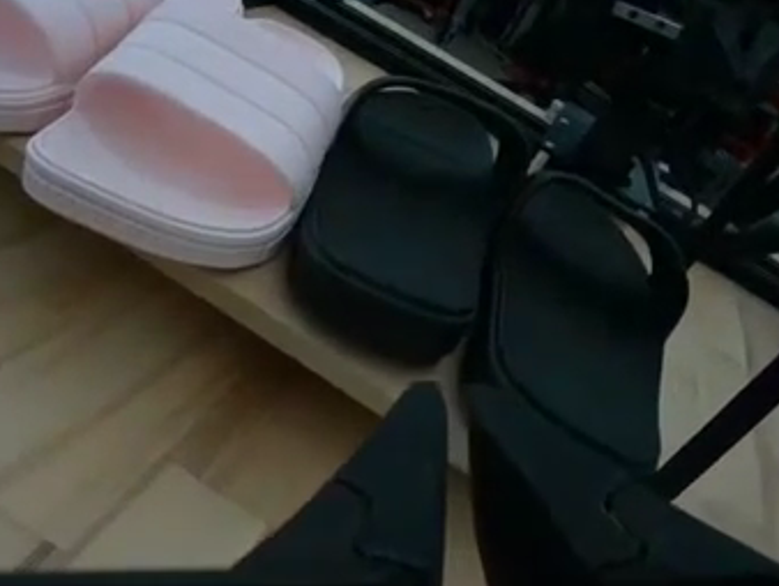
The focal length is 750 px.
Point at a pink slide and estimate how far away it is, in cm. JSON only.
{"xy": [178, 160], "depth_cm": 29.0}
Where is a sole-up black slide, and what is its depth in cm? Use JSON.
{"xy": [427, 153], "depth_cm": 39.7}
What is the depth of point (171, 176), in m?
0.287
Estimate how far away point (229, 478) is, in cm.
28.2
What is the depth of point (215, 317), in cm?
34.8
